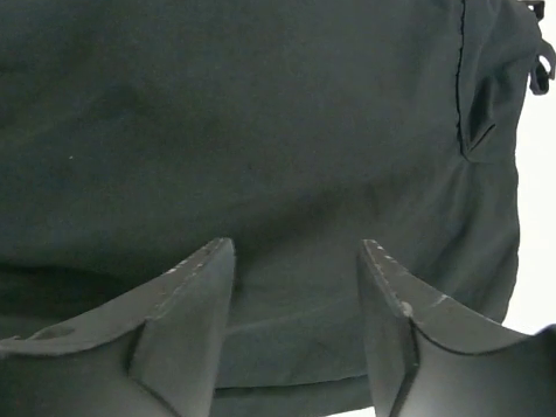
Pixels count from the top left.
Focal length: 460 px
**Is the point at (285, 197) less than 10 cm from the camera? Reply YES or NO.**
NO.

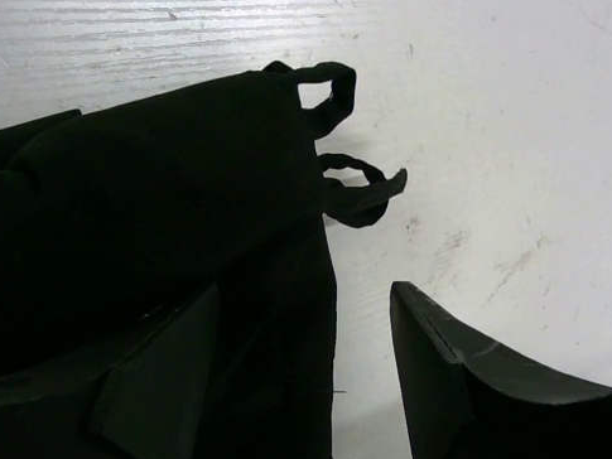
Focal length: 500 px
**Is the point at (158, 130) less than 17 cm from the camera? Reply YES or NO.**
YES.

